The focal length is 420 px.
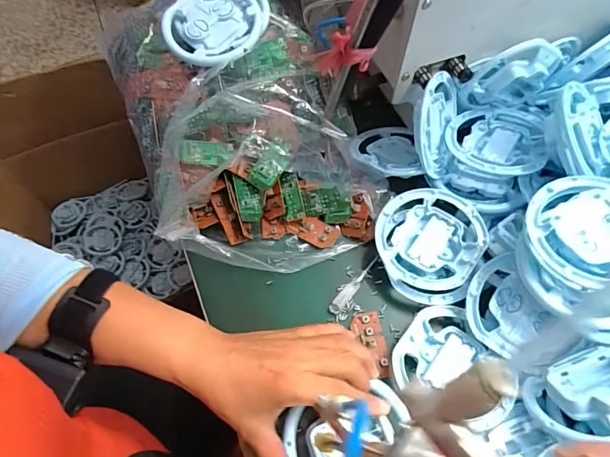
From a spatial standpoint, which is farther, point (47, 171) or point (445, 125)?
point (47, 171)

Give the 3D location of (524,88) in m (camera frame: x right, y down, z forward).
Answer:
(0.239, -0.152, 0.470)

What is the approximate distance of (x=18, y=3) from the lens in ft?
5.730

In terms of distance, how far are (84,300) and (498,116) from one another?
452mm

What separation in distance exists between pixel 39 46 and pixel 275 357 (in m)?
1.896

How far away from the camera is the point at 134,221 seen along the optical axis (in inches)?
48.67

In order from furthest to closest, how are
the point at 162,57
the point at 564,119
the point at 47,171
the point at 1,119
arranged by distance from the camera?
the point at 47,171 → the point at 1,119 → the point at 162,57 → the point at 564,119

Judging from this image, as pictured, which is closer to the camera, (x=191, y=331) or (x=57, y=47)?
(x=191, y=331)

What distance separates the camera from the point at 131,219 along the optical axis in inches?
48.65

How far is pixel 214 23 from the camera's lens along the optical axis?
17.01 inches

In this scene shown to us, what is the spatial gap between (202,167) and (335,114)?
0.174 m

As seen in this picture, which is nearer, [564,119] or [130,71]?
[564,119]

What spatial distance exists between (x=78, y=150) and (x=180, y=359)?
4.757 ft

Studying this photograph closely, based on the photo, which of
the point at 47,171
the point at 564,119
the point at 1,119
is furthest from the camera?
the point at 47,171

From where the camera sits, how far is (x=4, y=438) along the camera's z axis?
0.615 ft

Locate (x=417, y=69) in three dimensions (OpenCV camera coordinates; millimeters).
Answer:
(113, -162, 430)

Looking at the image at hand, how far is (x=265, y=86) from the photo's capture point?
15.87 inches

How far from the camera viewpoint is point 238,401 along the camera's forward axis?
1.002 feet

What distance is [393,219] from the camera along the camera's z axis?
1.467 feet

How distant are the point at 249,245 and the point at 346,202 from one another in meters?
0.115

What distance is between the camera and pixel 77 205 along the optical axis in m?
1.260

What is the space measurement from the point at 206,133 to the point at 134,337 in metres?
0.229

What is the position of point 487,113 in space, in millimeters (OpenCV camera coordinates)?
(202, -129, 479)
